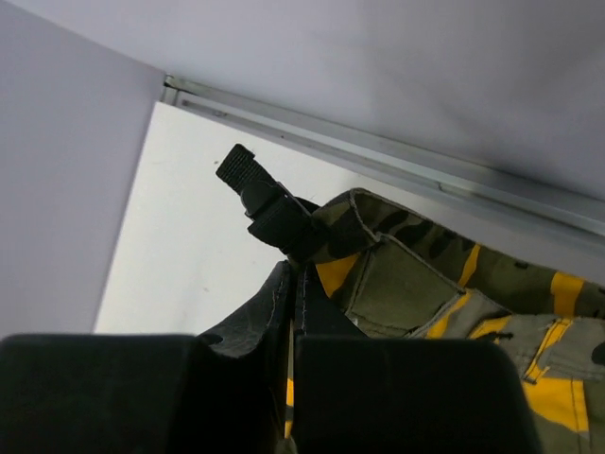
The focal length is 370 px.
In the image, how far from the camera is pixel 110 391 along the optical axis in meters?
0.030

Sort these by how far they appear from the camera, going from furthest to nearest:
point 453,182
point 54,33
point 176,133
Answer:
point 176,133 → point 54,33 → point 453,182

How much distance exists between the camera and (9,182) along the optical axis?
445mm

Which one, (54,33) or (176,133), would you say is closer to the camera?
(54,33)

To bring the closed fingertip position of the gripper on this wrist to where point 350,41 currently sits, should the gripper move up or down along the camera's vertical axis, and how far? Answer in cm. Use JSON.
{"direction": "up", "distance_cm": 10.7}

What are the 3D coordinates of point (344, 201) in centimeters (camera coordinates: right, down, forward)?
(1.3, -0.9, 14.4)

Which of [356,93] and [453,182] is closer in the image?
[356,93]

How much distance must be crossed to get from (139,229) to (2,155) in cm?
18.7

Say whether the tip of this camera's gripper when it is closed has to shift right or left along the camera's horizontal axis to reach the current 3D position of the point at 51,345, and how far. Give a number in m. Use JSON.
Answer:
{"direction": "left", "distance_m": 0.018}

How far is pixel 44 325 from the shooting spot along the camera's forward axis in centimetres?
55.4

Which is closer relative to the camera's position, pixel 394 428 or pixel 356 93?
pixel 394 428

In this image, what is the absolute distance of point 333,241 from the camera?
0.468ft

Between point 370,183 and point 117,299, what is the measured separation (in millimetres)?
444

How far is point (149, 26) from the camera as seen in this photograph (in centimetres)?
29.3

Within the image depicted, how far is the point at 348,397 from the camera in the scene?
0.098 ft

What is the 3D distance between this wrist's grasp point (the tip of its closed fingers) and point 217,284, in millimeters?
353

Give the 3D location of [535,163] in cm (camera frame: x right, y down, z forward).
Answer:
(17.2, -4.7, 28.0)

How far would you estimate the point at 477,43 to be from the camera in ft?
0.456

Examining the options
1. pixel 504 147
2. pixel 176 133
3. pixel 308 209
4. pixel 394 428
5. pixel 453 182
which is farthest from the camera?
pixel 176 133

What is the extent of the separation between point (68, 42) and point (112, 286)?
1.151ft

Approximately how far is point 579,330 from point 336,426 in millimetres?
276

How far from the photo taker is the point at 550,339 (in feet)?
0.794

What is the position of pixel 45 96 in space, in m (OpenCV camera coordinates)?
(-0.318, -0.155, 0.440)

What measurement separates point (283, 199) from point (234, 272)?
35.2 centimetres

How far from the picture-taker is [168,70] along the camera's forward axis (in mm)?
510

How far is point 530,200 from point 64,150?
1.788 feet

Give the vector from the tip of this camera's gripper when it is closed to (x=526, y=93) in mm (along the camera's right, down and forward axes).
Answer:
(102, -77, 15)
